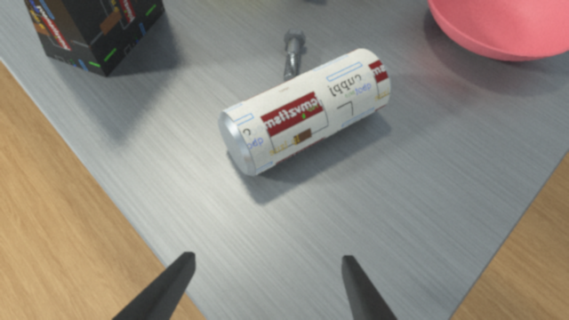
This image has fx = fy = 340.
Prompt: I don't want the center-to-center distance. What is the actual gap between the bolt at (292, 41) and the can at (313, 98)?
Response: 0.7 inches

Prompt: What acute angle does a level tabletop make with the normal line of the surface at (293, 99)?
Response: 85°

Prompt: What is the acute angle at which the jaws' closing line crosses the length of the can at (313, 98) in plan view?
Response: 34°

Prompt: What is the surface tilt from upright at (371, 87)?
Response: 46°

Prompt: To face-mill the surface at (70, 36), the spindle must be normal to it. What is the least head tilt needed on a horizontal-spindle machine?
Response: 0°

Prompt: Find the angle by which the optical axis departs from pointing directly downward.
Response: 29°

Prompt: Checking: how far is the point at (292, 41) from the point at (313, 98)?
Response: 4.1 inches

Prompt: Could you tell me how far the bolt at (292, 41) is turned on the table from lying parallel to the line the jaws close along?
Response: 86°

